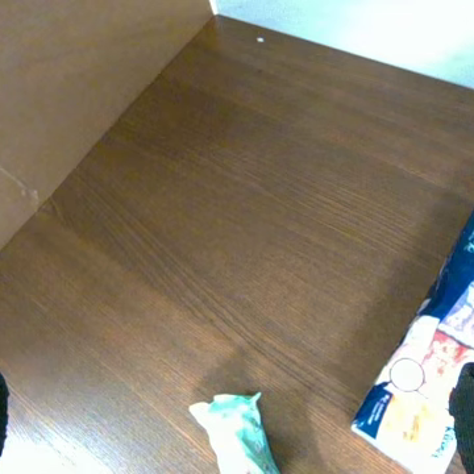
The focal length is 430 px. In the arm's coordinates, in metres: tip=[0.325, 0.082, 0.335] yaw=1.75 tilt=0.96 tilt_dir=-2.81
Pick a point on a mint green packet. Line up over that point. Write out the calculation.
Mint green packet: pixel (228, 419)
Going straight down, the gripper lands at: (322, 444)
Error right in the picture ≈ -0.078 m
Error up in the picture ≈ 0.019 m
Picture right, in the arm's axes = (cos(yaw), sin(yaw)) = (cos(1.75), sin(1.75)) = (-0.178, 0.984)
Picture up, in the arm's axes = (-sin(yaw), cos(yaw)) = (-0.984, -0.178)
Move = error right × picture right + error up × picture up = -0.078 × (-0.178, 0.984) + 0.019 × (-0.984, -0.178) = (-0.005, -0.080) m
Target = tip + move = (0.325, 0.082) + (-0.005, -0.080) = (0.320, 0.002) m
Length of the move = √((-0.005)² + (-0.080)²) = 0.080 m
Lined up before moving (within 0.02 m)? 0.080 ≥ 0.02, so no
